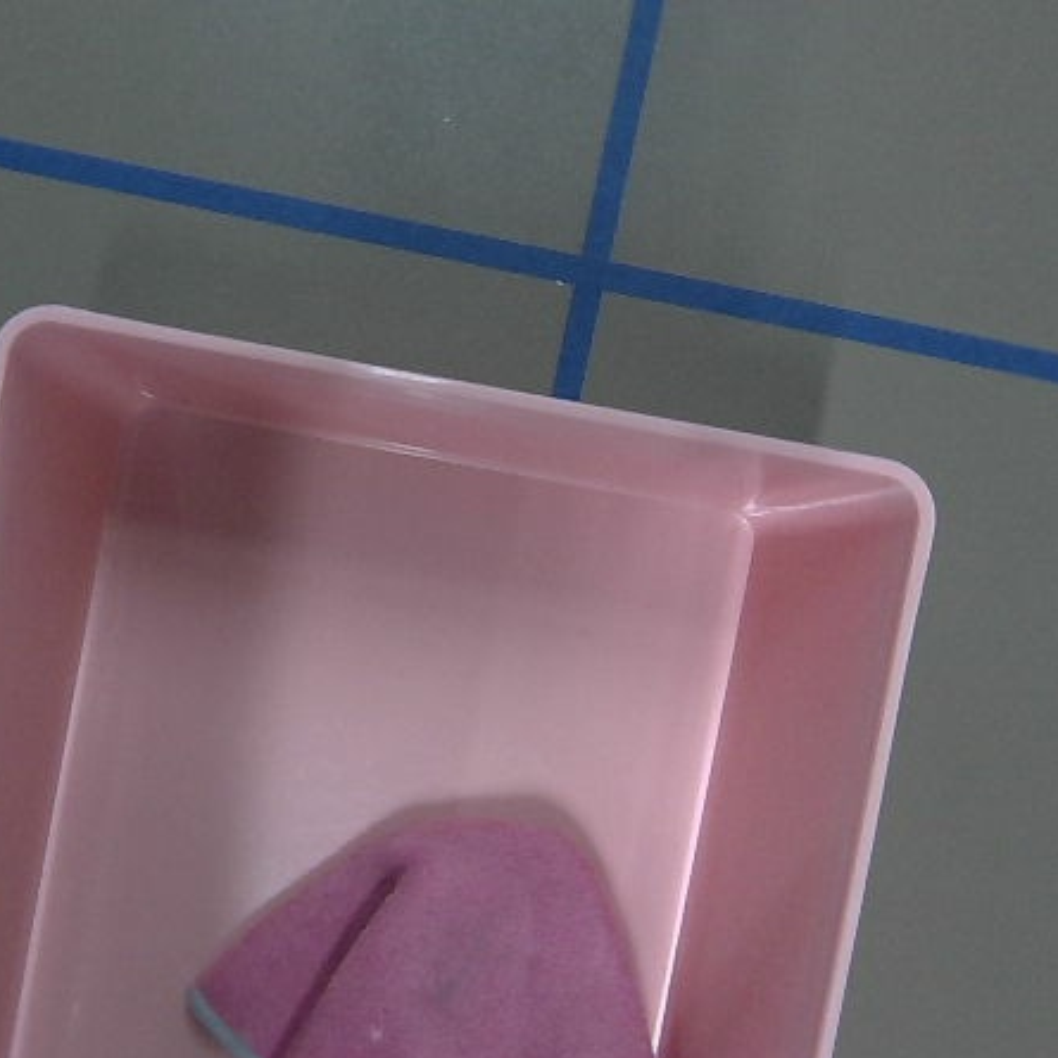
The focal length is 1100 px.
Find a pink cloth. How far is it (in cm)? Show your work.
Pixel: (457, 999)
Edges: (208, 968), (633, 968)
Span in pixels = 633 - 208 = 425 px
True span ~ 14.6 cm
Distance from the camera = focal length * true span / span in pixels = 1100 * 14.6 / 425 = 37.8 cm
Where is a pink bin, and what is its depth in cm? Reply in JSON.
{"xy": [32, 712], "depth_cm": 34.1}
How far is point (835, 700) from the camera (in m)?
0.309
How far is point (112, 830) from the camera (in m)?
0.379
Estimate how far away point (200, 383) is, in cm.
32.6
